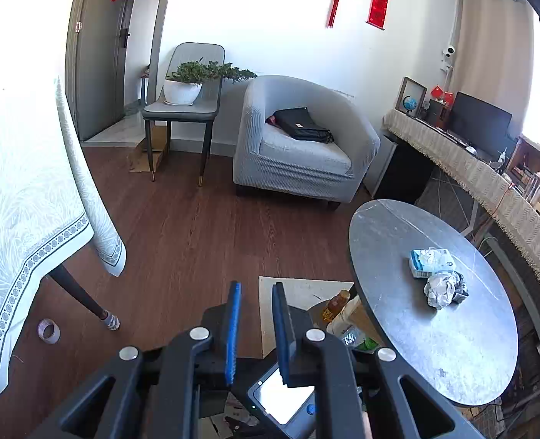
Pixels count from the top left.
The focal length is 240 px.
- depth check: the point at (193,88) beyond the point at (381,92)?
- no
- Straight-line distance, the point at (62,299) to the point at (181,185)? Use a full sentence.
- The vector from the point at (62,299) to the point at (181,185) has a length of 0.903 m.
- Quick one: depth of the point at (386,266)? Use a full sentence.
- The camera's distance to the point at (386,266) comes out to 0.318 m.
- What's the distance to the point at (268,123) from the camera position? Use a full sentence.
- In camera coordinates, the point at (268,123) has a depth of 1.359 m.
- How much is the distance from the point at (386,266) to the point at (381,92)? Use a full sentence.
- From the point at (386,266) to the point at (381,92) it is 1.684 m.
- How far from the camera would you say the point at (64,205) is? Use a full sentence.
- The image puts the point at (64,205) at a depth of 0.256 m.
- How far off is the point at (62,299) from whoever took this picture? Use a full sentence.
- From where the picture was taken, the point at (62,299) is about 0.573 m away.
